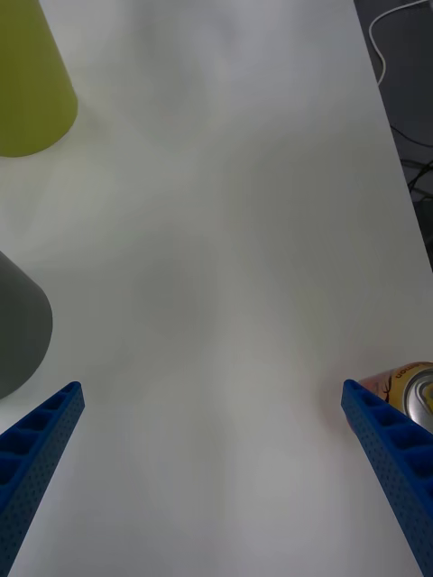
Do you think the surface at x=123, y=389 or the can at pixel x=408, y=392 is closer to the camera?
the can at pixel x=408, y=392

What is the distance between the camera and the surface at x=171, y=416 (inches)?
~14 inches

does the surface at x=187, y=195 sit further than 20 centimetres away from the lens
yes

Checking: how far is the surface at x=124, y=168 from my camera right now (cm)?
~48 centimetres

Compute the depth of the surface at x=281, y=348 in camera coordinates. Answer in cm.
~38 centimetres

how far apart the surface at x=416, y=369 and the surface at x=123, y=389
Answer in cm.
~28 centimetres

